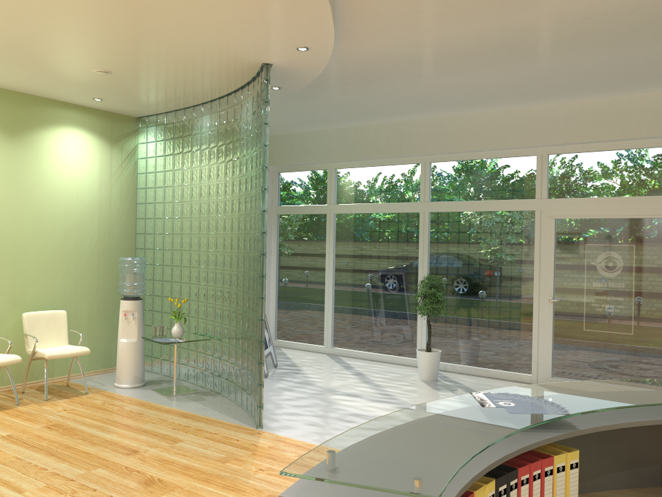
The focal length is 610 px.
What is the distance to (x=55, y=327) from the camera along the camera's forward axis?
23.1 feet

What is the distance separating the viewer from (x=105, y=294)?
7.86 metres

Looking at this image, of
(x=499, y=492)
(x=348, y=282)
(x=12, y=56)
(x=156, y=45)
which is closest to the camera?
(x=499, y=492)

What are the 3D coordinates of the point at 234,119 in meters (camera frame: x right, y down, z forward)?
(-1.05, -1.40, 6.66)

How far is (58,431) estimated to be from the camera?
5.43m

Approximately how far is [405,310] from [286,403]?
287 centimetres

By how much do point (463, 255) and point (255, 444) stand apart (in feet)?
14.0

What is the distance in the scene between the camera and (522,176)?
7.84 m

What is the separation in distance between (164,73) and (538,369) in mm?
5605

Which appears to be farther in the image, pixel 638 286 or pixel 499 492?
pixel 638 286

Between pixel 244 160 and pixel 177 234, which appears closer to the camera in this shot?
pixel 244 160

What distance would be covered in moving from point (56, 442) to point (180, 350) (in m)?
2.50

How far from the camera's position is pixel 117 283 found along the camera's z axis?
315 inches

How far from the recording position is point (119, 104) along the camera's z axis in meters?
7.43

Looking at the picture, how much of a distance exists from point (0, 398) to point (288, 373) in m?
3.31

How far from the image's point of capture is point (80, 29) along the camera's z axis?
4.82m

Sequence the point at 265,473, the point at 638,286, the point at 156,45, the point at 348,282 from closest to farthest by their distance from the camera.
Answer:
the point at 265,473
the point at 156,45
the point at 638,286
the point at 348,282

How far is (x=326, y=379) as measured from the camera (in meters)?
7.75

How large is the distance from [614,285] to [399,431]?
6.20 m

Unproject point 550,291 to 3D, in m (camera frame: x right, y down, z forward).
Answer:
(2.74, 0.53, 7.60)

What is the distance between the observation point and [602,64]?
5.86m

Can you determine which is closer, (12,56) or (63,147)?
(12,56)

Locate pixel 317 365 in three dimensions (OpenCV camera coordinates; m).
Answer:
(-0.18, 1.65, 8.63)
